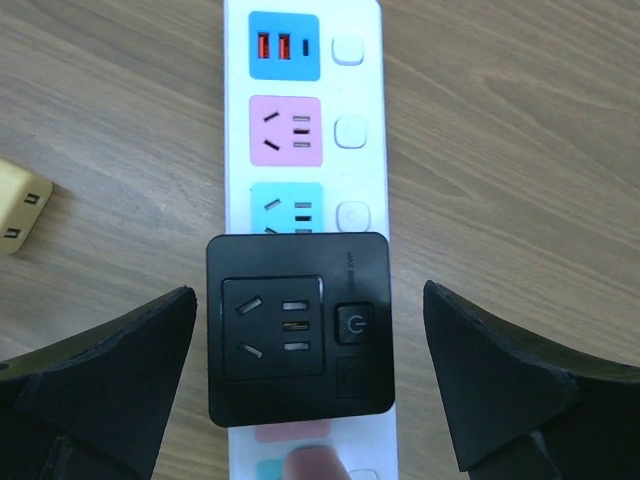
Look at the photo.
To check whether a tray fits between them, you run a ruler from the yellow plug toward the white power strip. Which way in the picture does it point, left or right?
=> right
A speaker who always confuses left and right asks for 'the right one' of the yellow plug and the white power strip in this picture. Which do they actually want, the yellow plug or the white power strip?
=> the yellow plug
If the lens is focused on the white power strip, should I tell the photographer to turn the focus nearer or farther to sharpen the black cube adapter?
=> nearer
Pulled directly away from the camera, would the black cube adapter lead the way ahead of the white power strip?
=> no
